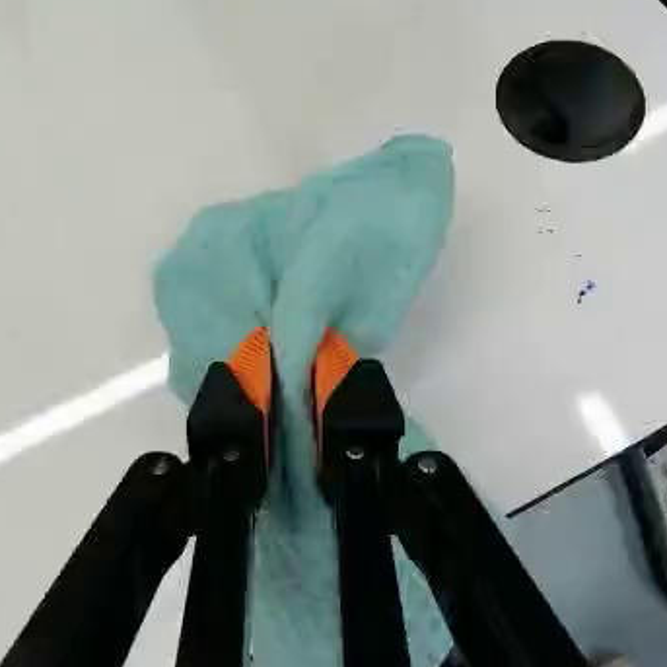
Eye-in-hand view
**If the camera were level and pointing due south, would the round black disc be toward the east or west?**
West.

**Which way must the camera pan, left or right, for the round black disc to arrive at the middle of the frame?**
Right.

